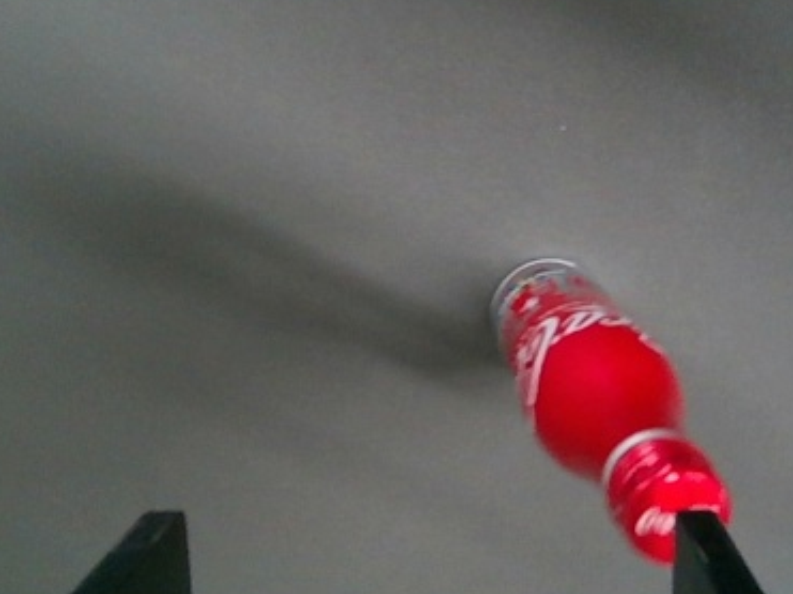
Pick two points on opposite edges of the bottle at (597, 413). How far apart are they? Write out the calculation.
Real size ≈ 4.7 cm
Opposite edges: (546, 452), (669, 360)
Size in pixels = √((669 - 546)² + (452 - 360)²) = 154 px
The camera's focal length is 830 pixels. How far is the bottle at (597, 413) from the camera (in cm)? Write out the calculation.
Depth = focal length × real size / size in pixels = 830 × 4.7 / 154 = 25.3 cm
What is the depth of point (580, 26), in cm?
34.2
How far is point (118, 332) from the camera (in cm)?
34.8
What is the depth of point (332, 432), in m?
0.366
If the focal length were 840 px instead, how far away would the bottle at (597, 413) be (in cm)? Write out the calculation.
Depth = focal length × real size / size in pixels = 840 × 4.7 / 154 = 25.6 cm
